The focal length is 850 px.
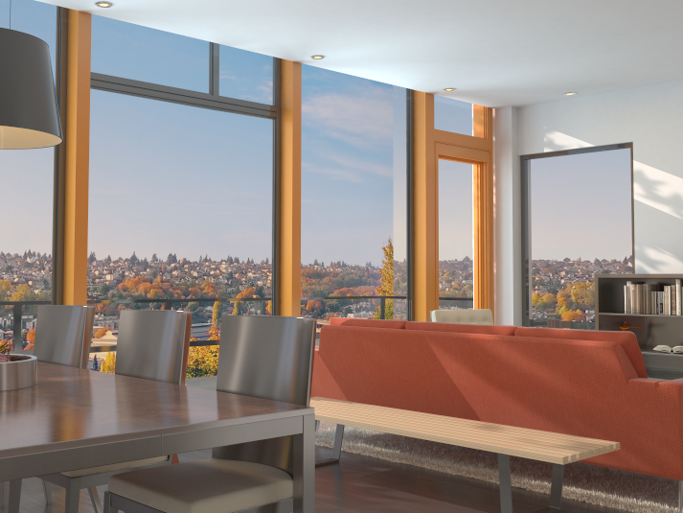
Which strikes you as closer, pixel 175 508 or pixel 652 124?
pixel 175 508

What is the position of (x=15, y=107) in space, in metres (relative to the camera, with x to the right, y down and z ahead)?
(-1.10, -0.50, 2.80)

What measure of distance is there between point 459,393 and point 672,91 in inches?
217

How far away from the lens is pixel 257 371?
2.97 metres

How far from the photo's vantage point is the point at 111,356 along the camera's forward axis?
6.76 m

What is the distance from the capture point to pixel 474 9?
6.46 metres

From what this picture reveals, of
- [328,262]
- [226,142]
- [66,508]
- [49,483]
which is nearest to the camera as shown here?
[66,508]

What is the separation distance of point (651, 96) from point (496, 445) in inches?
248

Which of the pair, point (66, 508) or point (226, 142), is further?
point (226, 142)

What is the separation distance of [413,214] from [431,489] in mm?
5186

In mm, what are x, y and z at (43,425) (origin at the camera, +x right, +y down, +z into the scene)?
(-780, 442, 2197)

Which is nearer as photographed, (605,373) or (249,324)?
(249,324)

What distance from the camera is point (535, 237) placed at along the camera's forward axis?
1010 cm

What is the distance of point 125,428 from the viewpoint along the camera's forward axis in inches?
85.5

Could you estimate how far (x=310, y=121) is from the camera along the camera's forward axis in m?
8.37

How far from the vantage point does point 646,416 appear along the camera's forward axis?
13.3 ft

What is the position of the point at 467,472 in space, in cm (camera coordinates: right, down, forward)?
(71, 121, 484)

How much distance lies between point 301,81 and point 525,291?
3906 millimetres

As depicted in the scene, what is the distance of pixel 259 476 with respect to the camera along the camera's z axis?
2674mm

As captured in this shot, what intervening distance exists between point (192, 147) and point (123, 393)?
4.78m

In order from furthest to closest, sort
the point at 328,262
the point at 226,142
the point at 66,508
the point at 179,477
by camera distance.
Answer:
the point at 328,262 → the point at 226,142 → the point at 66,508 → the point at 179,477

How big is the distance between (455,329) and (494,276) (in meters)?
5.59

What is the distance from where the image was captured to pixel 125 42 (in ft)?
22.6
